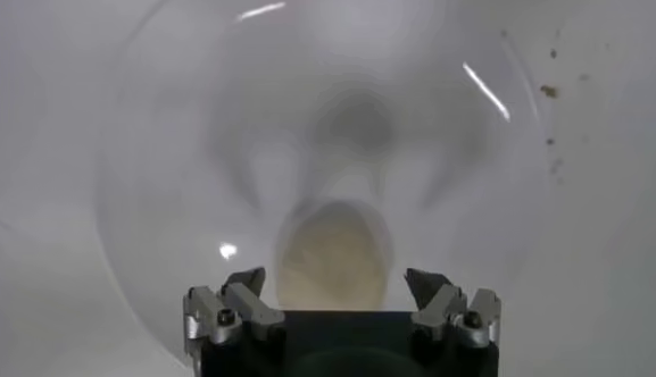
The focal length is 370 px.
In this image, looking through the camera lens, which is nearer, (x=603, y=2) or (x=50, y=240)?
(x=50, y=240)

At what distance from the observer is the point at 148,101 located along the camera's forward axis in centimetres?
25.6

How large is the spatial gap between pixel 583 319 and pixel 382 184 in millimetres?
198

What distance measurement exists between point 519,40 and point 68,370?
416mm

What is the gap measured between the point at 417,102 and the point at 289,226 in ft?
0.431

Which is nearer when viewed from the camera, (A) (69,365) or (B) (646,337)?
(A) (69,365)

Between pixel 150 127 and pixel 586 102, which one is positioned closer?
pixel 150 127

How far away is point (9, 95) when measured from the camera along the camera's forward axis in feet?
0.829

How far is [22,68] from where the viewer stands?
25.3 cm

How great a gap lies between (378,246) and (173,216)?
152 millimetres

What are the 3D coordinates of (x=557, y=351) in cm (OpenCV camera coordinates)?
(18.4, 13.1, 30.0)

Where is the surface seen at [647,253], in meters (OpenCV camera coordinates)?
(0.258, 0.053, 0.304)

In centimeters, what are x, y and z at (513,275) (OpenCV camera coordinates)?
(14.1, 6.6, 28.5)

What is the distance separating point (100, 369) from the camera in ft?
0.877

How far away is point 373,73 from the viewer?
271 millimetres

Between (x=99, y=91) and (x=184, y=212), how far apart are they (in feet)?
0.344

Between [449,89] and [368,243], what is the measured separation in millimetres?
127

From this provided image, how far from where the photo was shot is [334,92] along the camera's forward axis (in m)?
0.271

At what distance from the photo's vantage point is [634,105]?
0.976 feet

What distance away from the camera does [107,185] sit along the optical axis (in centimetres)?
26.0

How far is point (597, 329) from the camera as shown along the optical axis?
303 millimetres
